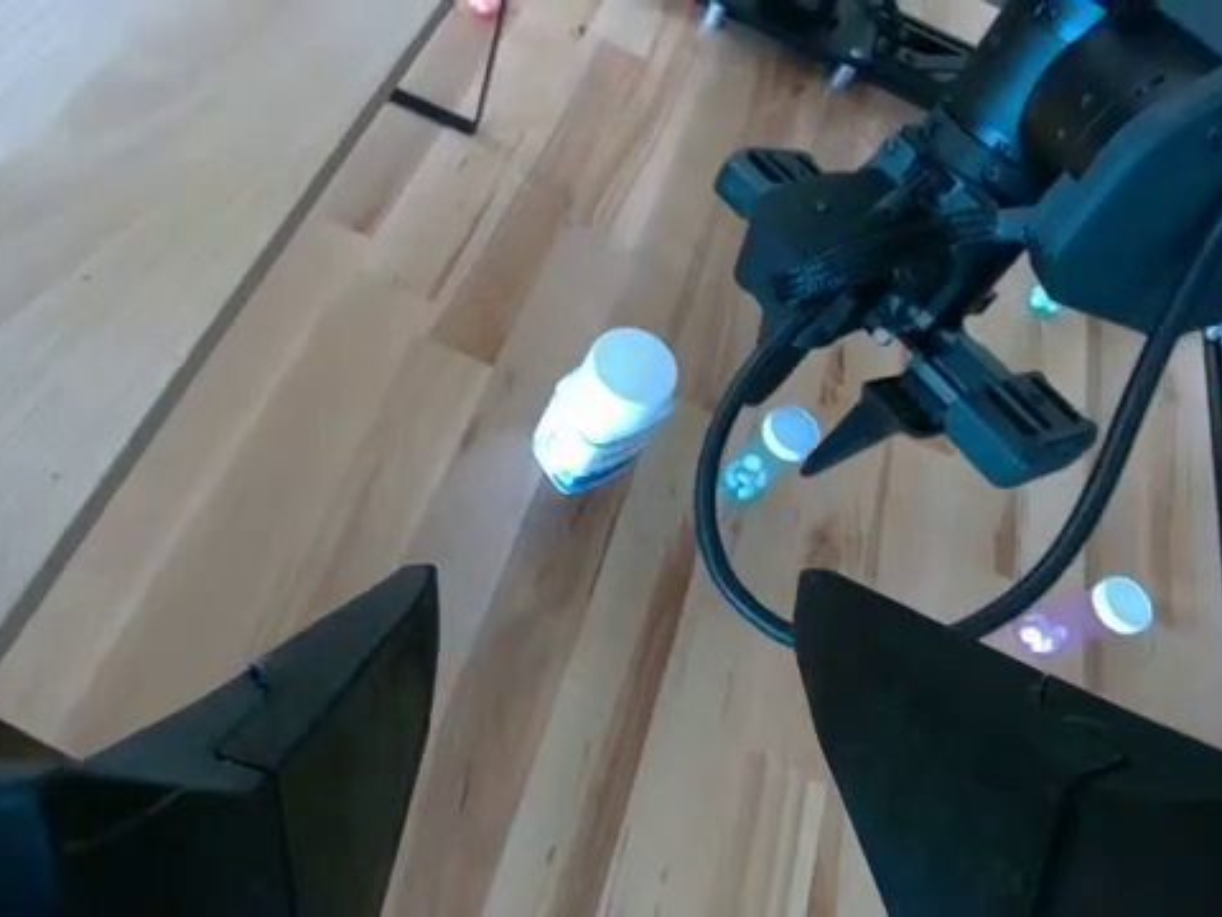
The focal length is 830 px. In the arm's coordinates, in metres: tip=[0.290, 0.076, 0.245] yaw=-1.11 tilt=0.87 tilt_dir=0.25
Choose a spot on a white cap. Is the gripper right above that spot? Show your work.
White cap: at (1121, 599)
Where the gripper would land: (437, 812)
Offset right in the image ≈ 0.309 m
Offset up in the image ≈ 0.092 m
Image right, in the arm's axes = (cos(yaw), sin(yaw)) = (cos(-1.11), sin(-1.11)) = (0.445, -0.896)
Image up, in the arm's axes = (-sin(yaw), cos(yaw)) = (0.896, 0.445)
Move = offset right × image right + offset up × image up = 0.309 × (0.445, -0.896) + 0.092 × (0.896, 0.445) = (0.220, -0.236) m
Target = tip + move = (0.290, 0.076) + (0.220, -0.236) = (0.510, -0.160) m
Distance to move = √(0.220² + (-0.236)²) = 0.323 m
Lined up (within 0.02 m)? 0.323 ≥ 0.02, so no
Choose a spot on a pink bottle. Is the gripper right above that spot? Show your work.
Pink bottle: at (1075, 620)
Where the gripper would land: (437, 812)
Offset right in the image ≈ 0.305 m
Offset up in the image ≈ 0.090 m
Image right, in the arm's axes = (cos(yaw), sin(yaw)) = (cos(-1.11), sin(-1.11)) = (0.445, -0.896)
Image up, in the arm's axes = (-sin(yaw), cos(yaw)) = (0.896, 0.445)
Move = offset right × image right + offset up × image up = 0.305 × (0.445, -0.896) + 0.090 × (0.896, 0.445) = (0.216, -0.233) m
Target = tip + move = (0.290, 0.076) + (0.216, -0.233) = (0.506, -0.157) m
Distance to move = √(0.216² + (-0.233)²) = 0.318 m
Lined up (within 0.02 m)? 0.318 ≥ 0.02, so no
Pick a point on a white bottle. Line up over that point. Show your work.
White bottle: at (612, 396)
Where the gripper would land: (437, 812)
Offset right in the image ≈ 0.053 m
Offset up in the image ≈ 0.152 m
Image right, in the arm's axes = (cos(yaw), sin(yaw)) = (cos(-1.11), sin(-1.11)) = (0.445, -0.896)
Image up, in the arm's axes = (-sin(yaw), cos(yaw)) = (0.896, 0.445)
Move = offset right × image right + offset up × image up = 0.053 × (0.445, -0.896) + 0.152 × (0.896, 0.445) = (0.160, 0.020) m
Target = tip + move = (0.290, 0.076) + (0.160, 0.020) = (0.450, 0.096) m
Distance to move = √(0.160² + 0.020²) = 0.161 m
Lined up before moving (within 0.02 m)? 0.161 ≥ 0.02, so no
